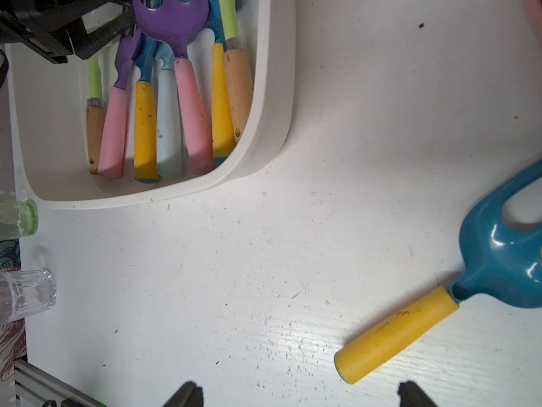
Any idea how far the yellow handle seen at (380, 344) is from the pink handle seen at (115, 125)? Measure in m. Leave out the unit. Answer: 0.367
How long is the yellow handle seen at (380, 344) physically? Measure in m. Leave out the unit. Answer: 0.098
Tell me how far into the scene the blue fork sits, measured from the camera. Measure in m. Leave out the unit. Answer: 0.175
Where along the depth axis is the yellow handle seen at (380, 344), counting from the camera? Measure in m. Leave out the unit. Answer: 0.202
